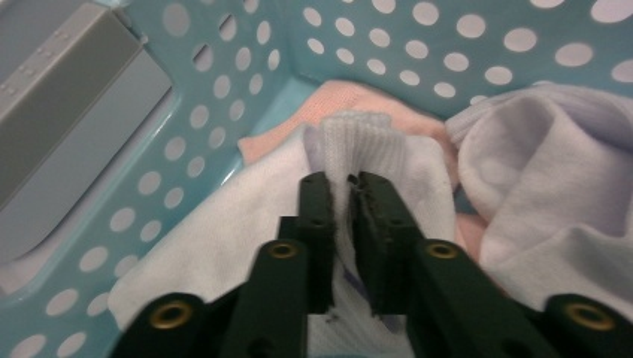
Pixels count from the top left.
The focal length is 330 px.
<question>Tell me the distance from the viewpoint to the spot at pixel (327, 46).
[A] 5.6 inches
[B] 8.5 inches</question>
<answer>[A]</answer>
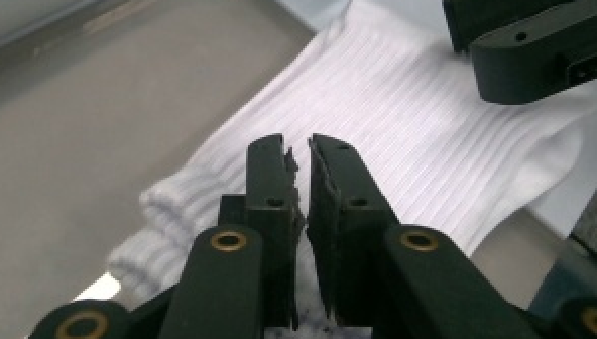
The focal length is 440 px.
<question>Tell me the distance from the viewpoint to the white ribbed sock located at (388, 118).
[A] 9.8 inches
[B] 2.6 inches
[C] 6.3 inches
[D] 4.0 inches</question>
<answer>[C]</answer>
